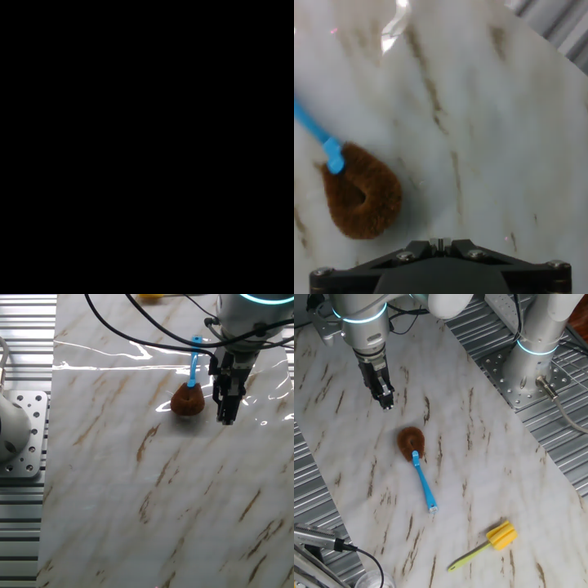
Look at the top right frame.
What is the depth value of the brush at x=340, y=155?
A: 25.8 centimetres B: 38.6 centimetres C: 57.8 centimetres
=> B: 38.6 centimetres
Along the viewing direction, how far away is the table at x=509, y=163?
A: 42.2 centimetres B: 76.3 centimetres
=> A: 42.2 centimetres
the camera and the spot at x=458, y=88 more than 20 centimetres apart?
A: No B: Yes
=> B: Yes
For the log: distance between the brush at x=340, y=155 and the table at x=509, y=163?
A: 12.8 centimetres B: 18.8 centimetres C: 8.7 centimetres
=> B: 18.8 centimetres
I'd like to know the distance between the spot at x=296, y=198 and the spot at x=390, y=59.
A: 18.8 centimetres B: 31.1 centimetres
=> A: 18.8 centimetres
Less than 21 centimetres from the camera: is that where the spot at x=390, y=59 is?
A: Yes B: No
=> B: No
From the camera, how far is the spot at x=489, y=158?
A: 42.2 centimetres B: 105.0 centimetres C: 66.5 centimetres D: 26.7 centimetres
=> A: 42.2 centimetres
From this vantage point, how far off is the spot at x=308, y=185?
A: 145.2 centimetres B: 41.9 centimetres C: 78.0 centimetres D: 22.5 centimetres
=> B: 41.9 centimetres
